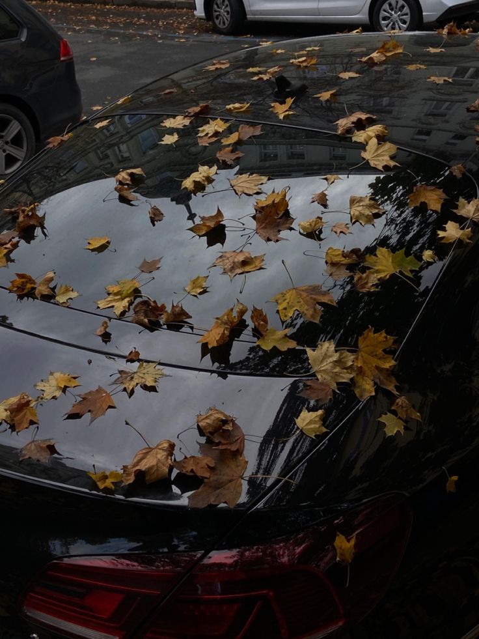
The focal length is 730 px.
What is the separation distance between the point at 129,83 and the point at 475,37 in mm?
6908

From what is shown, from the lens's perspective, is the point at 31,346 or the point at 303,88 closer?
the point at 31,346

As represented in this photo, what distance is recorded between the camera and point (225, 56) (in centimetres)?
358

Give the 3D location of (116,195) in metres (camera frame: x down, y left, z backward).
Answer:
(-0.41, 0.41, -2.41)

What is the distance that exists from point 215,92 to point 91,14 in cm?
1436

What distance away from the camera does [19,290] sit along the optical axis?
2.15 meters

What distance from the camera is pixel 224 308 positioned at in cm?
194

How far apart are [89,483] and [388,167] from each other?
129 cm

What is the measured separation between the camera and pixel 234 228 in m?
2.15

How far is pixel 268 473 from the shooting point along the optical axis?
153 centimetres

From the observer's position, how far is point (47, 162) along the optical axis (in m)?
2.88

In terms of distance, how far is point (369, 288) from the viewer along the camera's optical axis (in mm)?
1919

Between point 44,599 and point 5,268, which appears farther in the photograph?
point 5,268

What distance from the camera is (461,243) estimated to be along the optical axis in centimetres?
201

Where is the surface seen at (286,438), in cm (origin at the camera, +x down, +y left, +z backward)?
(26, -10, -159)

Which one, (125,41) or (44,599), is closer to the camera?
(44,599)

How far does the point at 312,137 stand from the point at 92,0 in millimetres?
16305

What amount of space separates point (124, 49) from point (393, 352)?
1106 centimetres

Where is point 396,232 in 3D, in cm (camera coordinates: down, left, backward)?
(-24, -44, -205)

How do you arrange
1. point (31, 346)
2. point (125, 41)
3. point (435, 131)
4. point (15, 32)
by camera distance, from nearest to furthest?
1. point (31, 346)
2. point (435, 131)
3. point (15, 32)
4. point (125, 41)

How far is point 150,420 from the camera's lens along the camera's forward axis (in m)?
1.67

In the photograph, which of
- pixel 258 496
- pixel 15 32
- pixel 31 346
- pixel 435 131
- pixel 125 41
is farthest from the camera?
pixel 125 41

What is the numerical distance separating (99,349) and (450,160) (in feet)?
3.91
